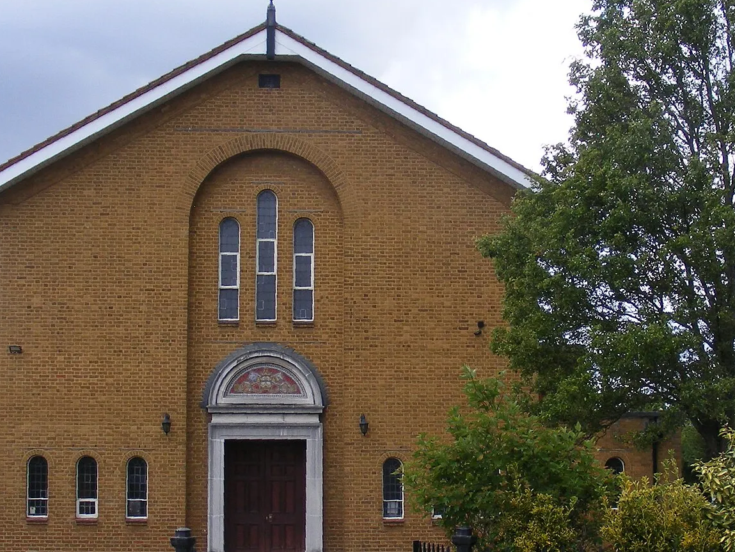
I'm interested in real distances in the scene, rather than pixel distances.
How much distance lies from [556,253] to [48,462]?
11.0 m

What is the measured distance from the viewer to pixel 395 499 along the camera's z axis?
901 inches

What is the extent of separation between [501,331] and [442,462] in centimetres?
929

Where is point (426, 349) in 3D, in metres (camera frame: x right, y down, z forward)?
(1.14, 1.40, 23.08)

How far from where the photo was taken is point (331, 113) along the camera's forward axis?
23.9m

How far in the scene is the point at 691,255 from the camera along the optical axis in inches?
646

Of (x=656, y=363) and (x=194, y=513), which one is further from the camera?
(x=194, y=513)

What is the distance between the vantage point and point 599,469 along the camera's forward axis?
371 inches

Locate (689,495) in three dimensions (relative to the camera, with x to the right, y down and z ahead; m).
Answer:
(2.42, 1.64, 9.00)

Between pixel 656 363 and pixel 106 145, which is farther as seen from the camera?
pixel 106 145

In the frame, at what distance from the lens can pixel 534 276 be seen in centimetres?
1733

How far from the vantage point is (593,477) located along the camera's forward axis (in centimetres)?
927

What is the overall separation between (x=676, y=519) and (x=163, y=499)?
15.3 metres

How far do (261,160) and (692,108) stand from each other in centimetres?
920

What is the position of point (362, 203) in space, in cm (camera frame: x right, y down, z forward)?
(-10, -140, 2350)

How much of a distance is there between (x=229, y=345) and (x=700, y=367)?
975cm

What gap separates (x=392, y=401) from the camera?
2294cm

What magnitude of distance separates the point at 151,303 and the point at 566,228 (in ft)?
30.4

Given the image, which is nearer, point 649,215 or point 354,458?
point 649,215

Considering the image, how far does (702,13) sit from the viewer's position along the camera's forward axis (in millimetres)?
17224

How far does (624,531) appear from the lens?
8.82m
